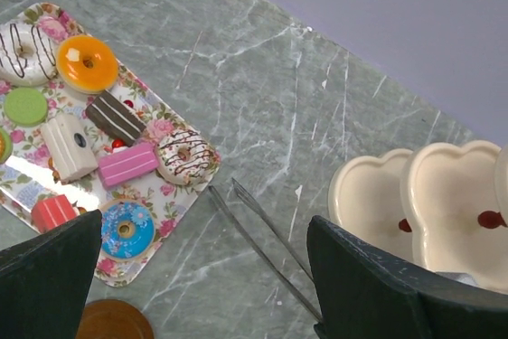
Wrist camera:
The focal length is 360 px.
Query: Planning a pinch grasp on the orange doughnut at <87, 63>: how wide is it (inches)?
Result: 2.7
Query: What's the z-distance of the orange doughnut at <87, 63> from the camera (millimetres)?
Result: 424
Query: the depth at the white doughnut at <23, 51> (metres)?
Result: 0.383
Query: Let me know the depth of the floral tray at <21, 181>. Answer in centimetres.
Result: 38.3
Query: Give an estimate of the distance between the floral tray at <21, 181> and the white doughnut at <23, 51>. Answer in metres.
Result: 0.141
